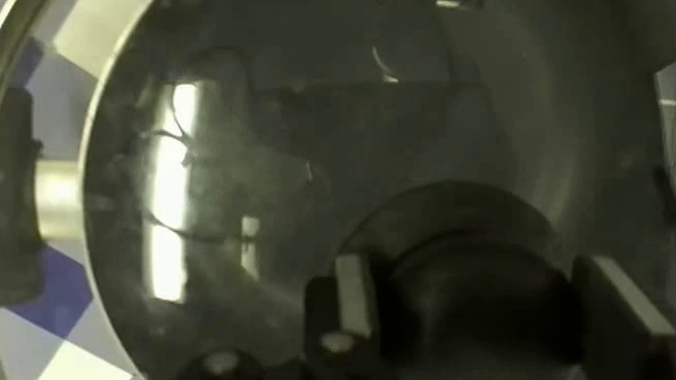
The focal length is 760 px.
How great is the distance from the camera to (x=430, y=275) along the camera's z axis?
156 mm

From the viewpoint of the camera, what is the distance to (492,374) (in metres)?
0.16

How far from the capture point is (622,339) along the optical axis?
0.14m

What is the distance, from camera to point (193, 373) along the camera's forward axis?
0.12 metres

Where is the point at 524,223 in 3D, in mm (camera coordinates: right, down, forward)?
(42, 8, 172)

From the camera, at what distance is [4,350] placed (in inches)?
15.62

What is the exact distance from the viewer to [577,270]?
170 millimetres

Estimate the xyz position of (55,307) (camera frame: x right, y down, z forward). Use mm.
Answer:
(-146, 61, 389)

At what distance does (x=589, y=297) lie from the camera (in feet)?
0.52

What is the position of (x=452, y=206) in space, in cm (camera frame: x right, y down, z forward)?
(2.6, 0.4, 17.3)

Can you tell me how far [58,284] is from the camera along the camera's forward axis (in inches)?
15.13

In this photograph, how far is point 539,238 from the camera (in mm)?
170
